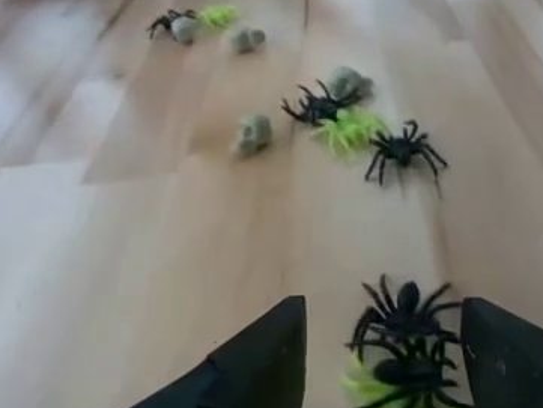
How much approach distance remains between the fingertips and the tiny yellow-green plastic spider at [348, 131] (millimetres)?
Approx. 99 mm.
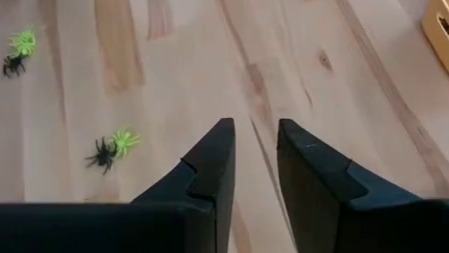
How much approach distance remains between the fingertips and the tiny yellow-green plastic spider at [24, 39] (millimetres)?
Approx. 262 mm.
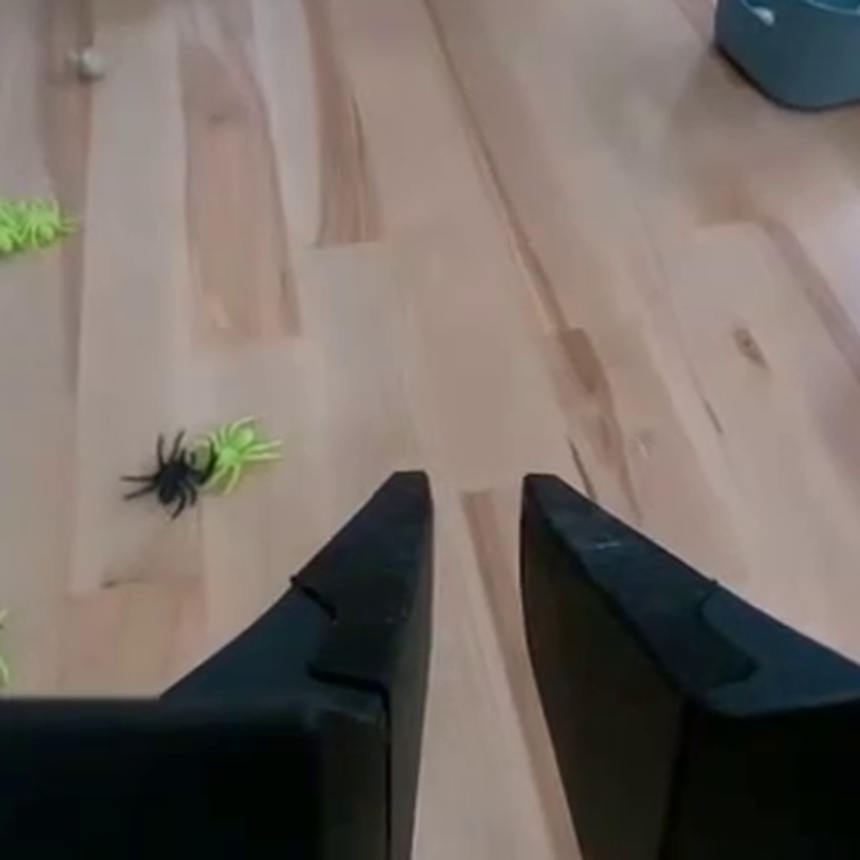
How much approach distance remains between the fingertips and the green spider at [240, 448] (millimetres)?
Approx. 182 mm.
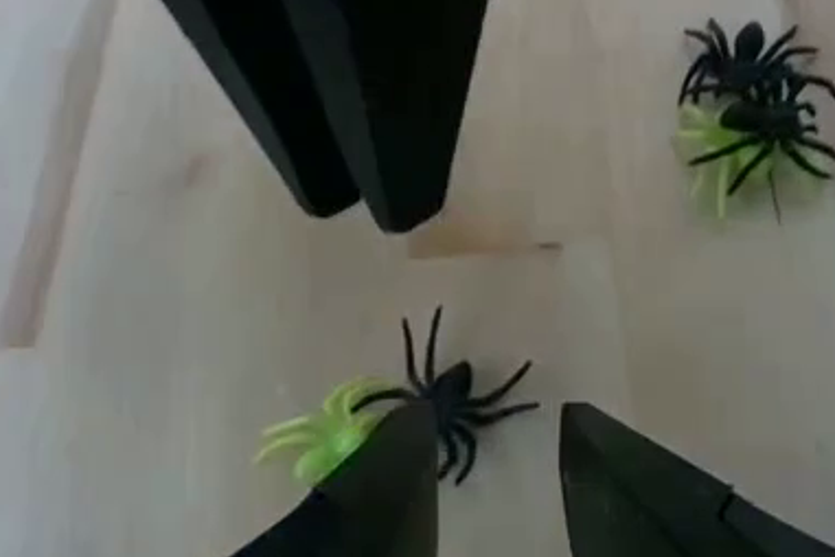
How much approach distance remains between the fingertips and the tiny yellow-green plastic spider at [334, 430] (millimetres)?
Approx. 27 mm.
